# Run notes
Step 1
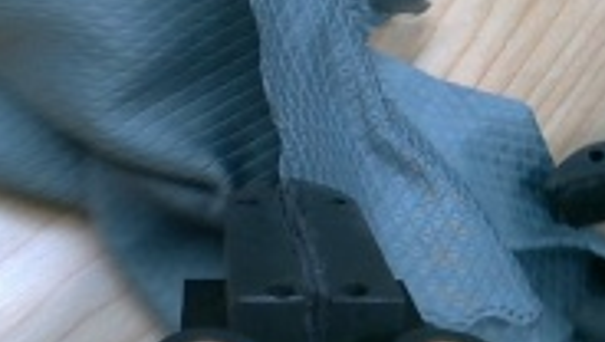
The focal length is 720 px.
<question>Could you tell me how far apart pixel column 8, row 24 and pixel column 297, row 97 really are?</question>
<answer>2.3 inches</answer>
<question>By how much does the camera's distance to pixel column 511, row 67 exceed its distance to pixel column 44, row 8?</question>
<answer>2.6 inches</answer>
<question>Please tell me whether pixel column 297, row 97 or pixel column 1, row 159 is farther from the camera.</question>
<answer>pixel column 1, row 159</answer>
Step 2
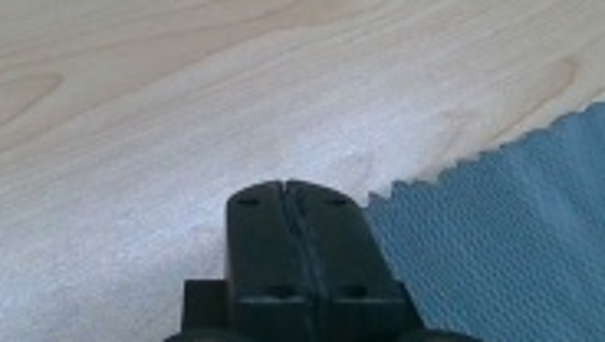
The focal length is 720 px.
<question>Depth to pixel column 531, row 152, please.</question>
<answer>8.8 inches</answer>
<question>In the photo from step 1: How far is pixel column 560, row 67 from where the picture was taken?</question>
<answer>7.7 inches</answer>
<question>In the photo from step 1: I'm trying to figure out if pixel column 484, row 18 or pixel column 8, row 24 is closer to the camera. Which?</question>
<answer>pixel column 8, row 24</answer>
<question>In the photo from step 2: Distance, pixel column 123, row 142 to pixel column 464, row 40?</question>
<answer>4.6 inches</answer>
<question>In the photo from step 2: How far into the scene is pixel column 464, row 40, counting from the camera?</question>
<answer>9.5 inches</answer>
